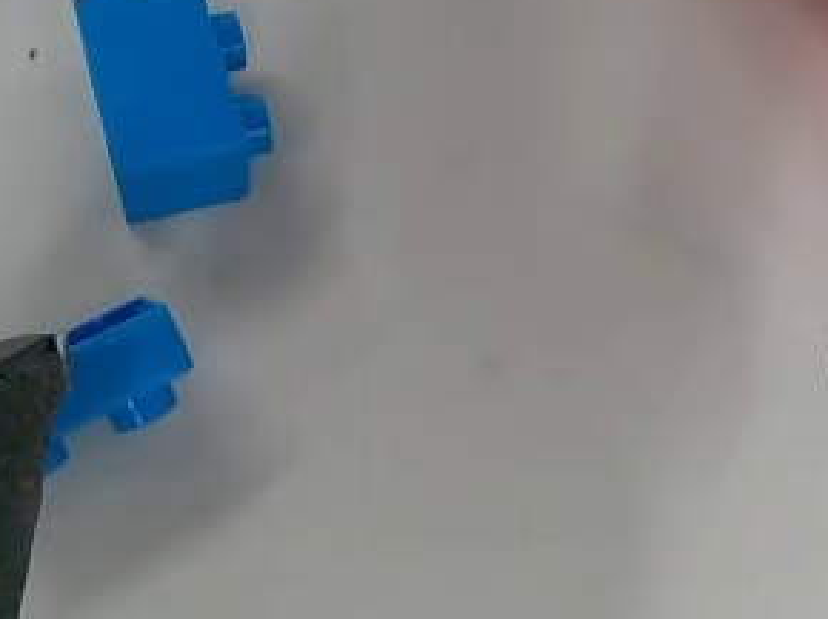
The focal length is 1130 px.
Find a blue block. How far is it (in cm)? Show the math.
Location: (184, 135)
Edge pixels: (101, 111), (229, 79)
Size in pixels = sqrt((229 - 101)^2 + (111 - 79)^2) = 132 px
Physical size: about 1.8 cm
Distance = focal length * physical size / size in pixels = 1130 * 1.8 / 132 = 15.4 cm
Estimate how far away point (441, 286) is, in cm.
17.3
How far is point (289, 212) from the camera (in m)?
0.177
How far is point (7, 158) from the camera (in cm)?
17.9
